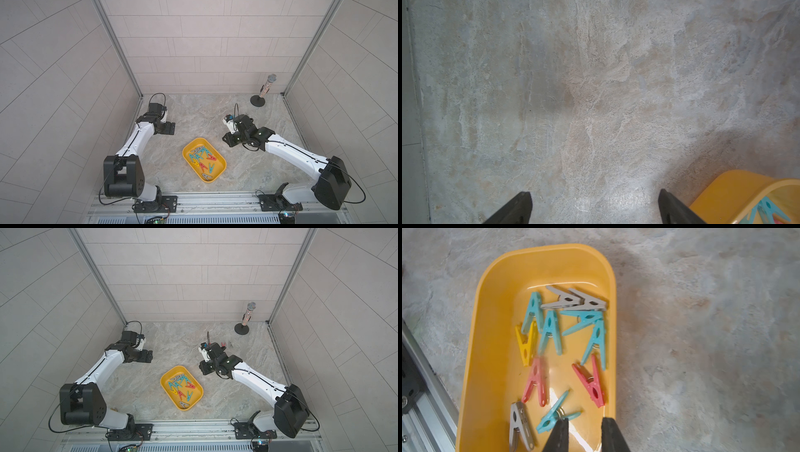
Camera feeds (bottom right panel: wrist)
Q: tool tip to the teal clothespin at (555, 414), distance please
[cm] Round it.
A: approx. 16 centimeters
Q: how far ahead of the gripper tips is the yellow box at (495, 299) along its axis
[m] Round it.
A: approx. 0.17 meters
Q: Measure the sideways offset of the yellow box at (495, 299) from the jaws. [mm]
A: 117 millimeters left
